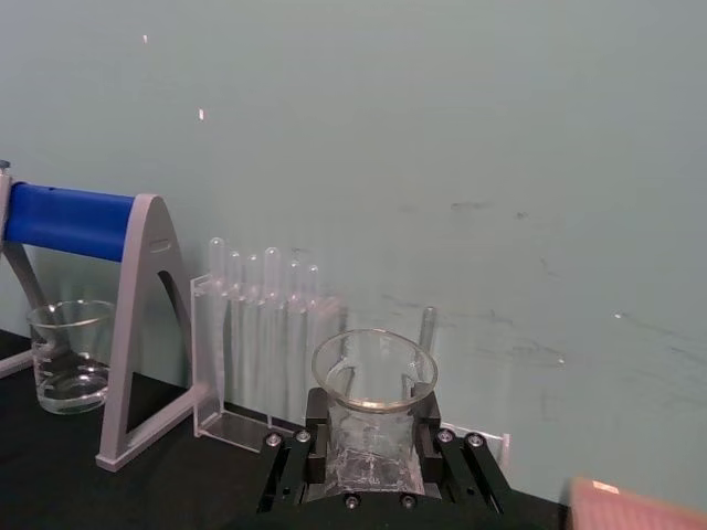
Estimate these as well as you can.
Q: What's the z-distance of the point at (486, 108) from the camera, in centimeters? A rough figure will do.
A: 38 cm
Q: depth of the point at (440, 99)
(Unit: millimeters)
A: 390 mm
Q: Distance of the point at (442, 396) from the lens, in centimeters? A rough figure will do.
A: 45 cm
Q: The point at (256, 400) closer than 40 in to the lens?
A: Yes
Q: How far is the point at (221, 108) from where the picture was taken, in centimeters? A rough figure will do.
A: 48 cm
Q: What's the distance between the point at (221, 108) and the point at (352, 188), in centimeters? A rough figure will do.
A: 18 cm
